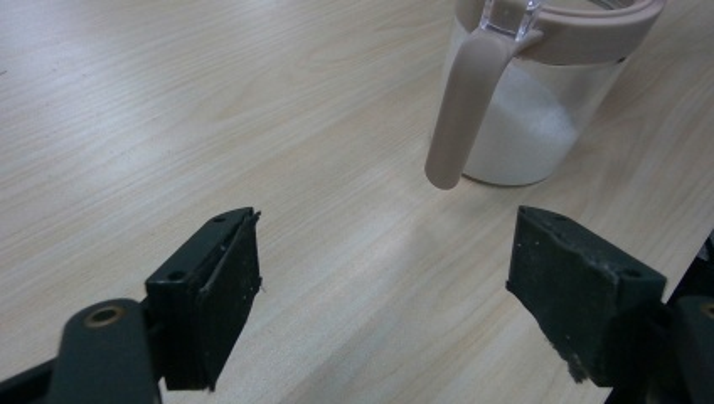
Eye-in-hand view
the surface at 591,270 vs the surface at 585,74 farther ... the surface at 585,74
the surface at 393,307 depth from viewpoint ... 15.6 centimeters
the surface at 489,347 ↔ the surface at 118,116 distance ... 24.5 centimeters
measured depth of the surface at 591,266 ... 7.0 centimeters
